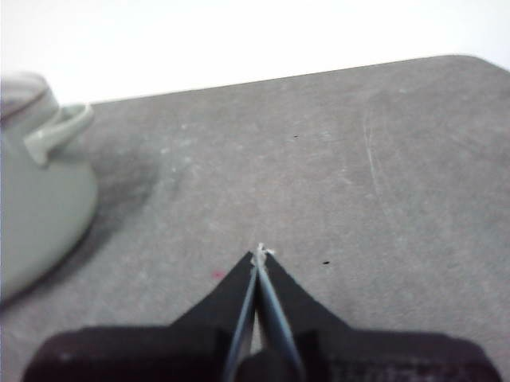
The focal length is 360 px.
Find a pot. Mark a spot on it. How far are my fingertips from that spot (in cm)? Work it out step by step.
Where the fingertips would meet: pixel (264, 276), depth ≈ 12.3 cm
Pot: pixel (39, 192), depth ≈ 28.6 cm
Ahead = object depth − fingertip depth = 28.6 − 12.3 = 16.3 cm
Right of the fingertips ≈ -17.7 cm
Down from the fingertips ≈ -2.8 cm
Total distance = √(ahead² + right² + down²) = √(16.3² + (-17.7)² + (-2.8)²) = 24.2 cm
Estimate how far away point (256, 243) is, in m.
0.322
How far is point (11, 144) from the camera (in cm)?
26.4
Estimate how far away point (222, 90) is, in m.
0.715
